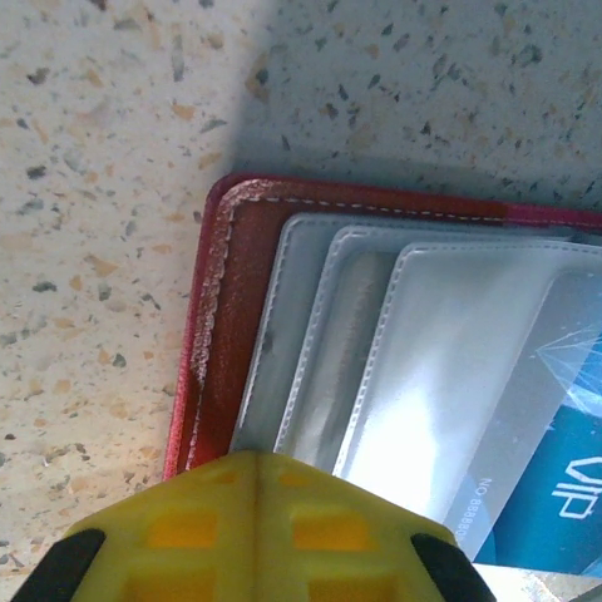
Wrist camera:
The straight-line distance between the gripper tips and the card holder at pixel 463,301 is 2in.
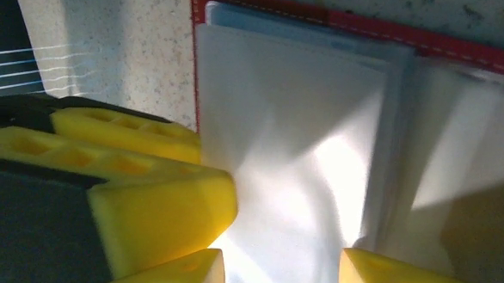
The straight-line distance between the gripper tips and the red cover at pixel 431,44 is 3in.
